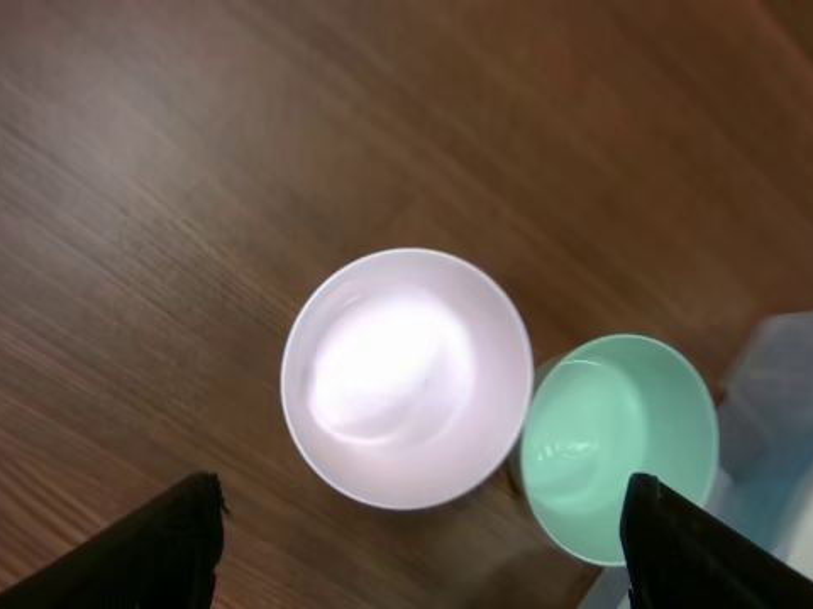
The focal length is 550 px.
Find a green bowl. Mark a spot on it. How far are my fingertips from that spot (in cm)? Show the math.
Where the fingertips would meet: at (420, 500), depth ≈ 9.5 cm
Green bowl: at (622, 406), depth ≈ 33.6 cm
Ahead = object depth − fingertip depth = 33.6 − 9.5 = 24.1 cm
Right of the fingertips ≈ 12.1 cm
Down from the fingertips ≈ 2.8 cm
Total distance = √(ahead² + right² + down²) = √(24.1² + 12.1² + 2.8²) = 27.1 cm
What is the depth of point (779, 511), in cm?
30.0
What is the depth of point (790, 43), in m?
0.389
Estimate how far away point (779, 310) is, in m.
0.377
